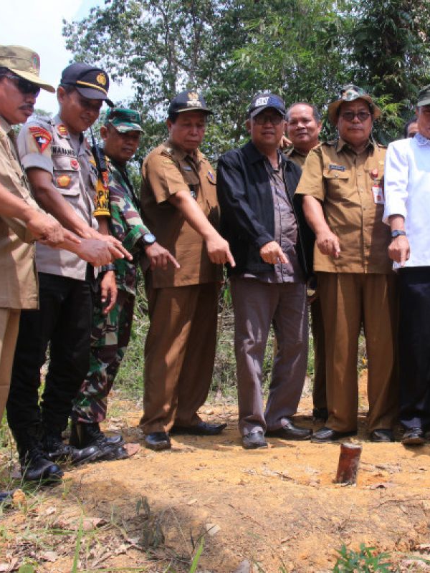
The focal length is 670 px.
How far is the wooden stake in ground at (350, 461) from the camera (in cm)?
331.6
